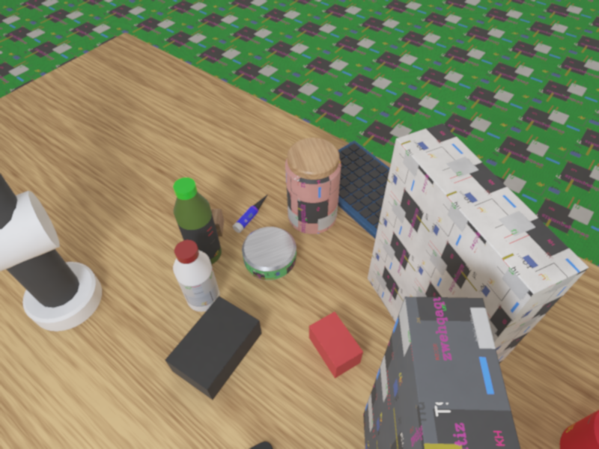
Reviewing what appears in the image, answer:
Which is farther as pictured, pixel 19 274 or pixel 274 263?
pixel 274 263

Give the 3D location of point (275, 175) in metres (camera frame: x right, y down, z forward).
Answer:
(-0.046, -0.092, 0.842)

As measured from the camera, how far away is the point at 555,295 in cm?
40.1

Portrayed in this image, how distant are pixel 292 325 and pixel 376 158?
1.211 feet

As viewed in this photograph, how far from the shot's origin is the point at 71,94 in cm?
100.4

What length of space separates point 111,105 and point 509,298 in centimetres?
89.5

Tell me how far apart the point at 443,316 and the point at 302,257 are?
0.420 metres

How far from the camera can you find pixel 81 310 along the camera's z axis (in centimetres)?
64.3

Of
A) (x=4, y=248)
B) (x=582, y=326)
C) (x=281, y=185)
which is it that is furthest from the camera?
(x=281, y=185)

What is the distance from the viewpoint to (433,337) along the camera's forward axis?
310mm

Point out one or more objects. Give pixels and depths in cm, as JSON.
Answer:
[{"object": "bottle", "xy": [195, 218], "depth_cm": 62.9}, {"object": "block", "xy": [335, 344], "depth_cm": 59.3}, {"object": "marker", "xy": [248, 215], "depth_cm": 76.2}, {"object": "box", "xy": [214, 346], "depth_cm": 59.0}]

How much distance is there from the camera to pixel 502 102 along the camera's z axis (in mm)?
2027

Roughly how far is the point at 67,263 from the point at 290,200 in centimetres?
35.4

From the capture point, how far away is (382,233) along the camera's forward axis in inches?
23.18

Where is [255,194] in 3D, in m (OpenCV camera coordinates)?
(-0.080, -0.055, 0.814)

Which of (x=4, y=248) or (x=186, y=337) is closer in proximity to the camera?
(x=4, y=248)

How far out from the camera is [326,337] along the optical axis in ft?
1.966

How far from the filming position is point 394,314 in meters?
0.650
